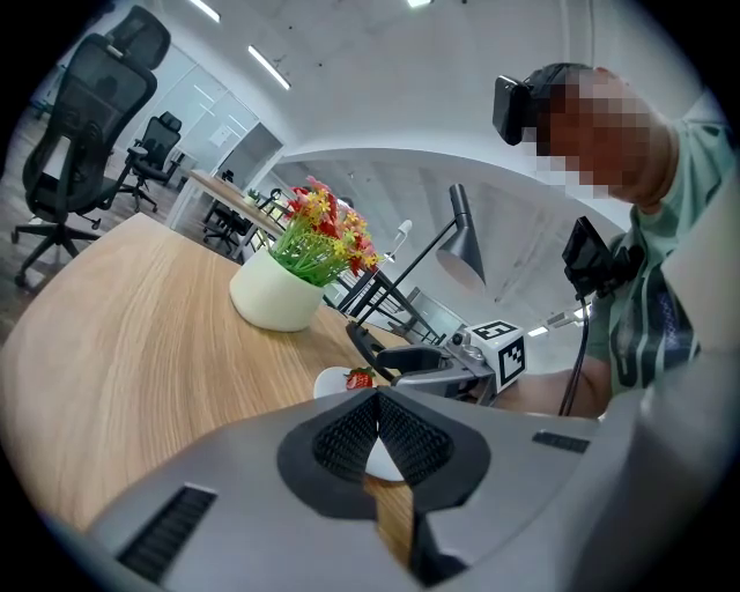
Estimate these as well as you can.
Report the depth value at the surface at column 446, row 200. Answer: Close to 340.1 centimetres.
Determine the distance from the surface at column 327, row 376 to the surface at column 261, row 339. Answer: Around 8.8 centimetres.
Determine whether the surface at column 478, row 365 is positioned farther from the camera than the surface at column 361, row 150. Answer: No.
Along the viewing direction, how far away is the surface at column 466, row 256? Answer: It's about 33.9 centimetres away.
